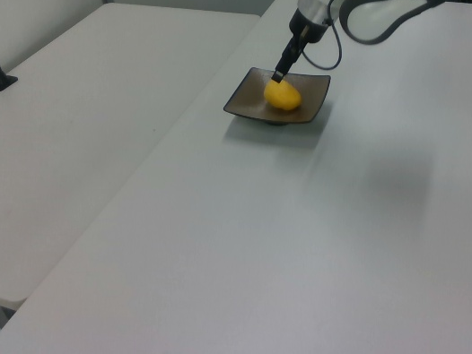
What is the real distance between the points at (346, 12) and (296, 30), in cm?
17.4
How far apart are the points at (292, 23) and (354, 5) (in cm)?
20.3
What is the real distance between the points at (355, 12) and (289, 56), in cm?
20.8
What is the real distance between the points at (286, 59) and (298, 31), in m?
0.060
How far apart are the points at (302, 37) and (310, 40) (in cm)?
1.7
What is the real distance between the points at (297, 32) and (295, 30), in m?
0.006
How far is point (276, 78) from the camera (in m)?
1.178
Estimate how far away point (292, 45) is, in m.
1.127
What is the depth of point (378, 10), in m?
0.922
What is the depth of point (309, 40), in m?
1.115
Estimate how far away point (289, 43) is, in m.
1.148
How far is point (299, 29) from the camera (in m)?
1.103
